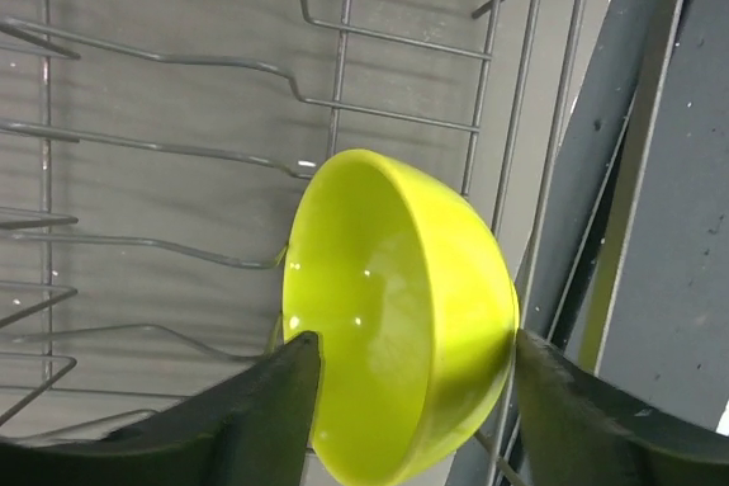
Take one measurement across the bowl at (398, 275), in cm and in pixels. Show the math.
Actual span ≈ 9.8 cm
Edge pixels: (356, 149), (438, 461)
Apparent span = √((438 - 356)² + (461 - 149)²) = 323 px
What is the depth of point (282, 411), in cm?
11.1
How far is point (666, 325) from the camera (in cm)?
28.0
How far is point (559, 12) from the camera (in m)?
0.23
